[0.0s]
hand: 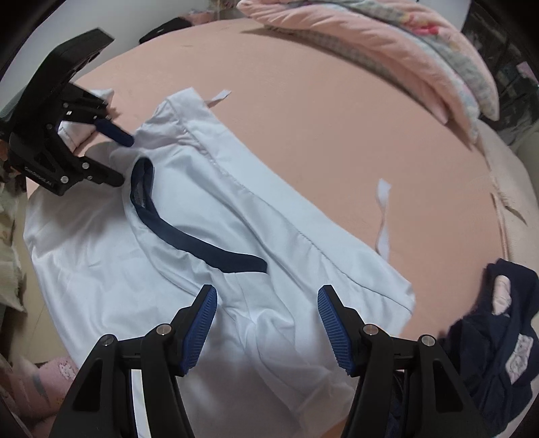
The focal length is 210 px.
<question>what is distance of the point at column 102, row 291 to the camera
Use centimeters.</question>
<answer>13.2 cm</answer>
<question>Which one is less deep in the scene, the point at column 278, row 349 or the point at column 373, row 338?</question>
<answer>the point at column 373, row 338</answer>
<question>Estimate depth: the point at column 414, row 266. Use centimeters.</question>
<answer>18.2 cm</answer>
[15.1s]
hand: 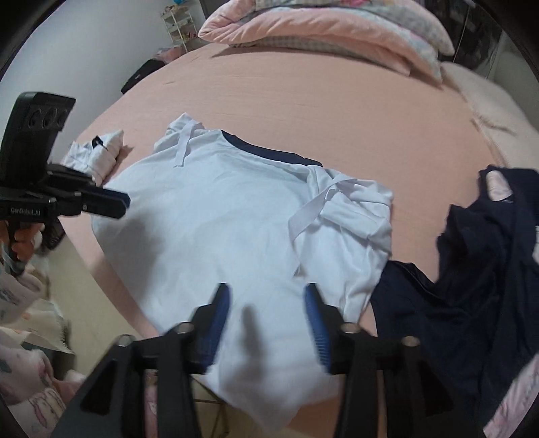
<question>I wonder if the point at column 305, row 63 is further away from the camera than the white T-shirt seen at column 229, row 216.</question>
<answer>yes</answer>
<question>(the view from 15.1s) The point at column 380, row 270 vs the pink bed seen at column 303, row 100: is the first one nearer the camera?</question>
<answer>yes</answer>
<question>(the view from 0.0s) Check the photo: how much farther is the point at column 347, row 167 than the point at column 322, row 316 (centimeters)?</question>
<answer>12.1 cm</answer>
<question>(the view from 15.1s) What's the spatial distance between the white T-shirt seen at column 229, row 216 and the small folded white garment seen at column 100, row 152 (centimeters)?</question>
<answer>33.8 cm</answer>
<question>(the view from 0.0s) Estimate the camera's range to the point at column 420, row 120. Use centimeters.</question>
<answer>33.8 cm</answer>
